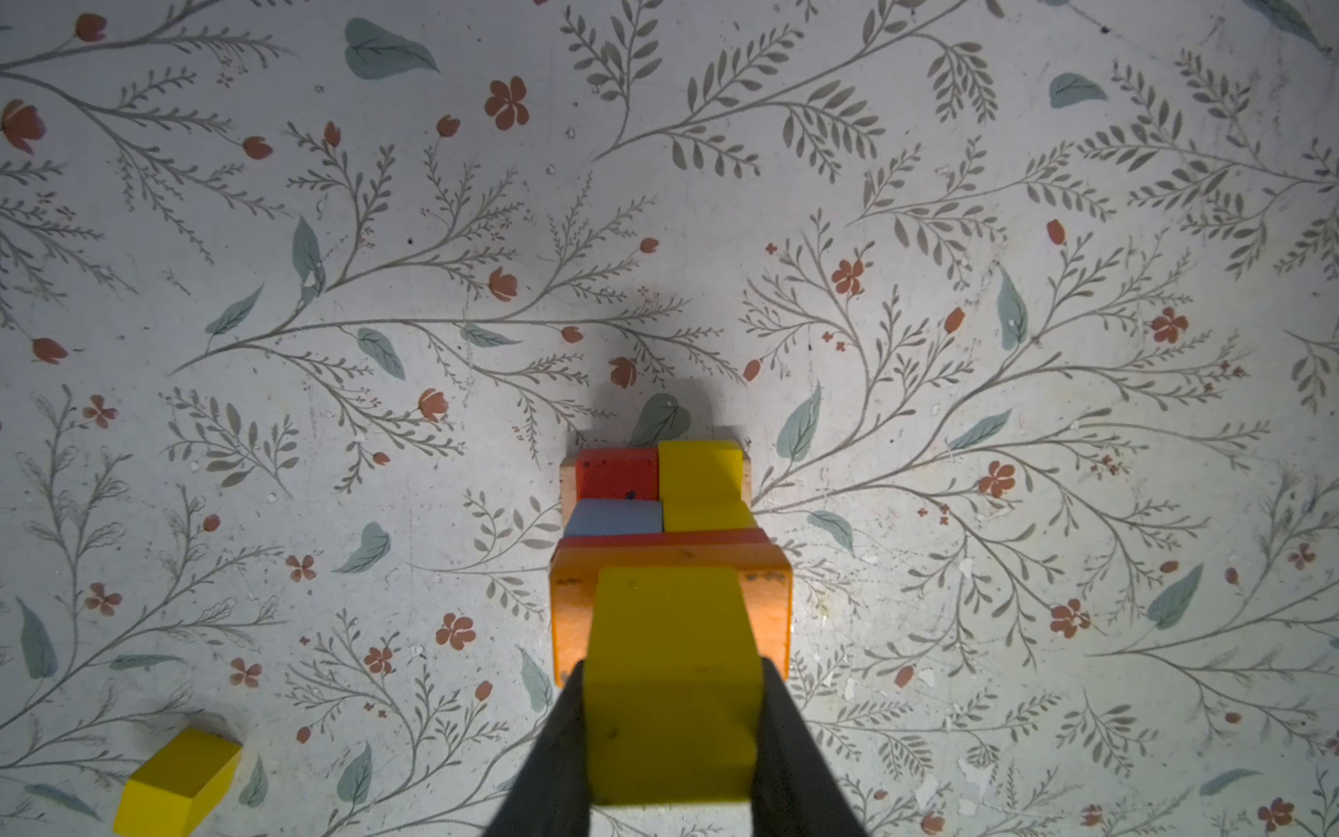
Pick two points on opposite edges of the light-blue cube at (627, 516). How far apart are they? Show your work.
Real size ≈ 2.9 cm
Edge pixels: (569, 518), (662, 516)
Size in pixels = √((662 - 569)² + (518 - 516)²) = 93 px
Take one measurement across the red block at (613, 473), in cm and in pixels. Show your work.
Real size ≈ 3.0 cm
Edge pixels: (574, 474), (658, 473)
Size in pixels = √((658 - 574)² + (474 - 473)²) = 84 px
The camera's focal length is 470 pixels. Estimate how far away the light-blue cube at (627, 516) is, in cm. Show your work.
Depth = focal length · real size / size in pixels = 470 · 2.9 / 93 = 14.7 cm
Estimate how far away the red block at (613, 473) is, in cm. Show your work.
Depth = focal length · real size / size in pixels = 470 · 3.0 / 84 = 16.8 cm
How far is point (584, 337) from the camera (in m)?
0.19
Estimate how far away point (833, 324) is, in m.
0.19
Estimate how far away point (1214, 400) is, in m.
0.20
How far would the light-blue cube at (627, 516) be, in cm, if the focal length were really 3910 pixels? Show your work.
Depth = focal length · real size / size in pixels = 3910 · 2.9 / 93 = 121.9 cm
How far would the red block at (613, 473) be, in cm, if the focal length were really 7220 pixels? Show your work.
Depth = focal length · real size / size in pixels = 7220 · 3.0 / 84 = 257.9 cm
